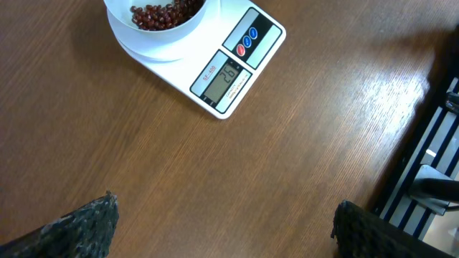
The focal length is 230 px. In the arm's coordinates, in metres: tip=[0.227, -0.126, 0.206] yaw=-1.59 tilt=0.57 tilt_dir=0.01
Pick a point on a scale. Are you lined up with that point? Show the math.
Scale: at (211, 64)
Spot straight below the gripper: (232, 173)
Error right in the image ≈ -0.029 m
Error up in the image ≈ 0.141 m
Image right, in the arm's axes = (cos(yaw), sin(yaw)) = (cos(-1.59), sin(-1.59)) = (-0.019, -1.000)
Image up, in the arm's axes = (-sin(yaw), cos(yaw)) = (1.000, -0.019)
Move = error right × image right + error up × image up = -0.029 × (-0.019, -1.000) + 0.141 × (1.000, -0.019) = (0.142, 0.026) m
New position = tip + move = (0.227, -0.126) + (0.142, 0.026) = (0.369, -0.100) m
Length of the move = √(0.142² + 0.026²) = 0.144 m
Lined up (within 0.02 m)? 0.144 ≥ 0.02, so no
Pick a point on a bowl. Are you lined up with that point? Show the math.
Bowl: at (176, 31)
Spot straight below the gripper: (232, 173)
Error right in the image ≈ -0.062 m
Error up in the image ≈ 0.156 m
Image right, in the arm's axes = (cos(yaw), sin(yaw)) = (cos(-1.59), sin(-1.59)) = (-0.019, -1.000)
Image up, in the arm's axes = (-sin(yaw), cos(yaw)) = (1.000, -0.019)
Move = error right × image right + error up × image up = -0.062 × (-0.019, -1.000) + 0.156 × (1.000, -0.019) = (0.157, 0.059) m
New position = tip + move = (0.227, -0.126) + (0.157, 0.059) = (0.384, -0.067) m
Length of the move = √(0.157² + 0.059²) = 0.168 m
Lined up (within 0.02 m)? 0.168 ≥ 0.02, so no
